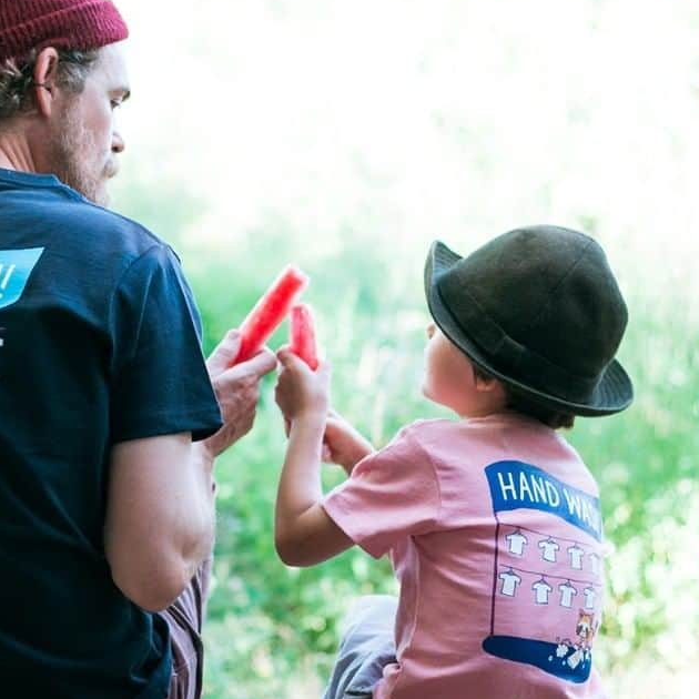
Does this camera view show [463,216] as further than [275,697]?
Yes

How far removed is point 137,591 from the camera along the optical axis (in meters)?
2.09

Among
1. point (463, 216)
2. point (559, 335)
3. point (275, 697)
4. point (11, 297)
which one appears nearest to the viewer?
point (11, 297)

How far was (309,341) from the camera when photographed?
8.81ft

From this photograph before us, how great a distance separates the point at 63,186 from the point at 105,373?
303mm

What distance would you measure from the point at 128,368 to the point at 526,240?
0.70 m

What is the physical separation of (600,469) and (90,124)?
8.46ft

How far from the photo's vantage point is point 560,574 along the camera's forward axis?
7.73ft

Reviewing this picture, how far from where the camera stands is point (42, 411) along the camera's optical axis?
202 centimetres

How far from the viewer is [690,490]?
4.45 metres

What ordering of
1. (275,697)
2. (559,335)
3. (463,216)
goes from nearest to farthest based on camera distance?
(559,335) → (275,697) → (463,216)

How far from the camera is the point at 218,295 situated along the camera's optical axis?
5548mm

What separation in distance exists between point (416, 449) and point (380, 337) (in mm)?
2769

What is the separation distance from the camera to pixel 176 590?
2094 mm

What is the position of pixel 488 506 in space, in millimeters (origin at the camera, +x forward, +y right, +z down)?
(2336, 196, 221)

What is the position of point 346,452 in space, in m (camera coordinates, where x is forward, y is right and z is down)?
(2.77, 0.00, 0.17)

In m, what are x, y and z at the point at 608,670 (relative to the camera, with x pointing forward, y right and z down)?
(4.16, 0.65, 0.81)

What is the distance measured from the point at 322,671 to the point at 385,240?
1.81m

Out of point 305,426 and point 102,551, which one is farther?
point 305,426

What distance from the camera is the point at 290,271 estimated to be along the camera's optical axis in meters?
2.77

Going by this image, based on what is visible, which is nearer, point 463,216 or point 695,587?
point 695,587

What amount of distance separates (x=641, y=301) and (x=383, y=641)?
8.47ft

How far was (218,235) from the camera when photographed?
5.87 m
